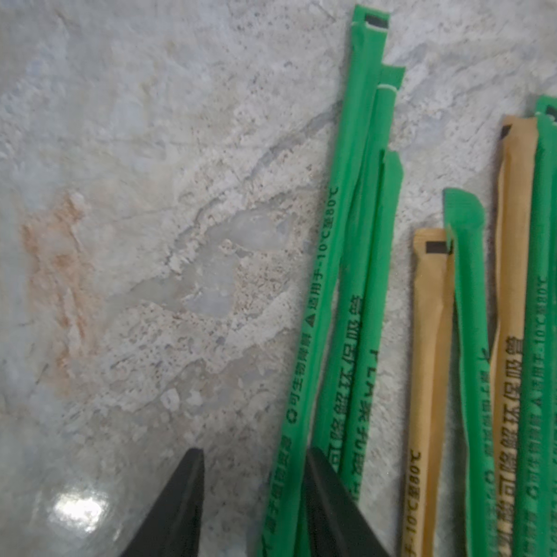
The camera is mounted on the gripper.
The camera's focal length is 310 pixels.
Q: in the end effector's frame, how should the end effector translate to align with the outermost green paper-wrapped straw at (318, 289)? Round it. Right: 2 cm and up: 4 cm.
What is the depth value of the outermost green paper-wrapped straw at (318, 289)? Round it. 10 cm.
